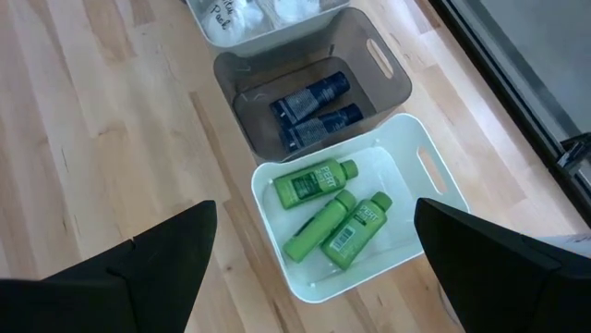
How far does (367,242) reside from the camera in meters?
0.360

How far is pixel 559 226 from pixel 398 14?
372 mm

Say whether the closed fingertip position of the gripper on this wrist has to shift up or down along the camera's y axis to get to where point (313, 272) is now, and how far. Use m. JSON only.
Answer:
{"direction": "down", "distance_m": 0.102}

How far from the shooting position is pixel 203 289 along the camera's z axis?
1.097ft

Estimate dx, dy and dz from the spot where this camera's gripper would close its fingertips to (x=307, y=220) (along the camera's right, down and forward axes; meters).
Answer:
(0.006, 0.047, 0.249)

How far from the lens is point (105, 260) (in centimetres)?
6.4

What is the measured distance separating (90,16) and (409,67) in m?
0.465

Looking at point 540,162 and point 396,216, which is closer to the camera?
point 396,216

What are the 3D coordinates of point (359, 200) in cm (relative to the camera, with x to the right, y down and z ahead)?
(8.1, 4.3, 37.4)

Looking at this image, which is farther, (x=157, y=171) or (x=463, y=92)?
(x=463, y=92)

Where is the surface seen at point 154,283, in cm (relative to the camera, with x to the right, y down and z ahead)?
(-3.2, 2.7, 6.9)

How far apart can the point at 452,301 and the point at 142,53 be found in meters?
0.455

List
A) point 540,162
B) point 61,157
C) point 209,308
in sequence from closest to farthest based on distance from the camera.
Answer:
point 209,308 < point 61,157 < point 540,162

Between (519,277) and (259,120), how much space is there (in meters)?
0.353

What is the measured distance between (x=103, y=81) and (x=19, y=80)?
10.4 cm

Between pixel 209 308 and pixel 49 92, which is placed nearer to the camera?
pixel 209 308

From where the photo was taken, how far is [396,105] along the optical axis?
0.333 meters

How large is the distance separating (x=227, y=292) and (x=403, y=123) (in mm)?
272

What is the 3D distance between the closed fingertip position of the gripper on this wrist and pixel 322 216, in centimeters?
22.6

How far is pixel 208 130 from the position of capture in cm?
38.9

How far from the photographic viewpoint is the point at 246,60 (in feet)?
1.182

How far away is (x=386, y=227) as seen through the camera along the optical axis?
1.205 feet

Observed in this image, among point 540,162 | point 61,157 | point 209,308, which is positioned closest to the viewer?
point 209,308

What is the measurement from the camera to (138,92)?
39.5 centimetres

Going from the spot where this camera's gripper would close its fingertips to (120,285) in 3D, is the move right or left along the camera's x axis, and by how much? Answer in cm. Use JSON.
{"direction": "left", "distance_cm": 4.4}

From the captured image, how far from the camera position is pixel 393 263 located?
0.294 meters

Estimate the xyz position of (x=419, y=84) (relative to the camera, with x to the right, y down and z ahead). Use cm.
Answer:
(18.2, -11.7, 43.4)
